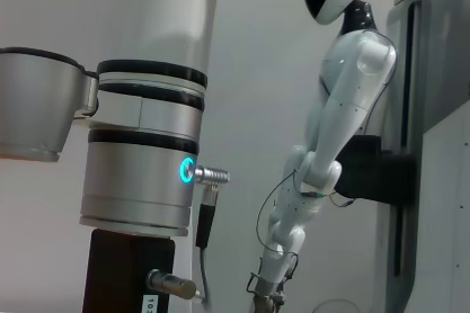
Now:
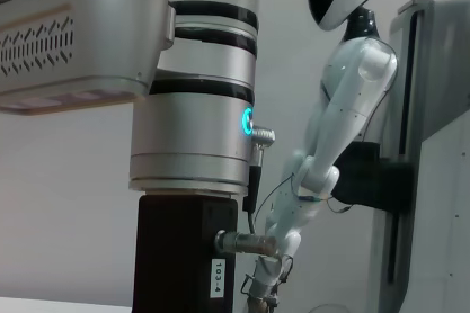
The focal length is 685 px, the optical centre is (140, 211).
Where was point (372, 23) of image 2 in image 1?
[369, 15]
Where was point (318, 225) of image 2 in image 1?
[323, 220]
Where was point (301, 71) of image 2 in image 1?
[299, 65]
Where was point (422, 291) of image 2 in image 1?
[429, 283]
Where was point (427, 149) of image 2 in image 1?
[429, 140]
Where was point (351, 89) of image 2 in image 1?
[350, 83]
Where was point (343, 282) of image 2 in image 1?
[348, 276]
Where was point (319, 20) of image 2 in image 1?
[315, 15]
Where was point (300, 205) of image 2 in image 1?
[303, 201]
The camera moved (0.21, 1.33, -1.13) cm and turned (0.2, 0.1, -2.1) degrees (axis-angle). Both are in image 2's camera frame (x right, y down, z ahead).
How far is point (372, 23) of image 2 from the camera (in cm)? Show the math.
In image 1: (369, 15)
Lens distortion: small
Corrected for the turn = (369, 15) rotated by (-0.2, -0.1, 2.1) degrees = (374, 26)
Disparity in y = 26 - 23 = 3 px, too small to triangulate
Estimated depth ≈ 192.9 cm
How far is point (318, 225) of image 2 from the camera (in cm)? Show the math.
In image 1: (323, 220)
Lens distortion: small
Corrected for the turn = (323, 220) rotated by (-0.2, -0.1, 2.1) degrees = (321, 229)
Disparity in y = 229 - 225 = 4 px, too small to triangulate
Estimated depth ≈ 240.1 cm
